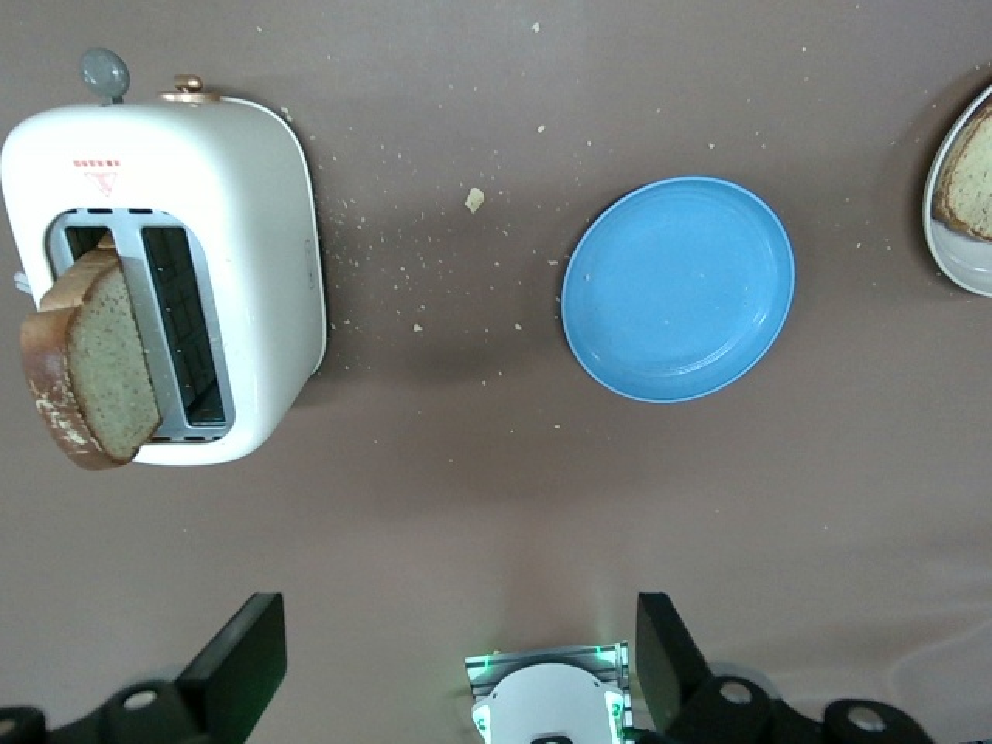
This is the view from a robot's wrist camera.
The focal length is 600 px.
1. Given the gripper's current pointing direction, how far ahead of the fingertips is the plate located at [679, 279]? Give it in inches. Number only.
14.3
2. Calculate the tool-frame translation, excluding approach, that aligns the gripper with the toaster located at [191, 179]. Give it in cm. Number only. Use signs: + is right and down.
-15.8, -15.6
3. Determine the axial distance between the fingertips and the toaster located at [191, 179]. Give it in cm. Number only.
17.3
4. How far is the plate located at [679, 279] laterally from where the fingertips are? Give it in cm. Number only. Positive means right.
16.3
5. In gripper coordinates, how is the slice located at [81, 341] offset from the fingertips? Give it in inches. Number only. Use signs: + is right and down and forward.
-8.0, -2.7, 5.7
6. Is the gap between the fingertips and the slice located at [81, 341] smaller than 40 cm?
yep
